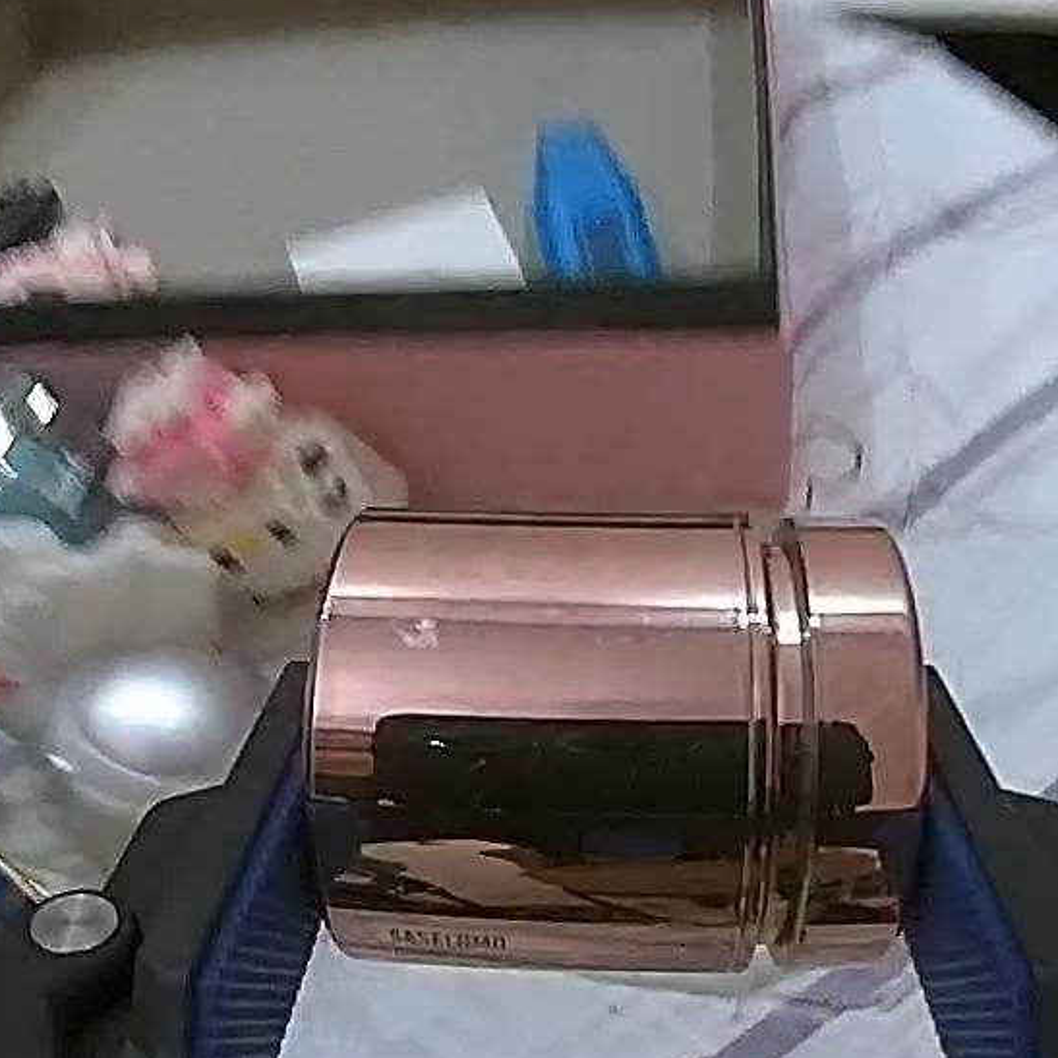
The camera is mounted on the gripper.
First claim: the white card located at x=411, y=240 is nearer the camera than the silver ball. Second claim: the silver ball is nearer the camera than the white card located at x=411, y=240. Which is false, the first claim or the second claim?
The first claim
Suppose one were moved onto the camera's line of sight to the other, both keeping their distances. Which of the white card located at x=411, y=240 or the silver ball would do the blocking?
The silver ball
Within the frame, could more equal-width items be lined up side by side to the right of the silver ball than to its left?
Yes
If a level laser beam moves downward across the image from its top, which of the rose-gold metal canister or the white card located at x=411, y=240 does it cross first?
The white card
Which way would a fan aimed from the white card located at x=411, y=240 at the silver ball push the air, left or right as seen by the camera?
Left
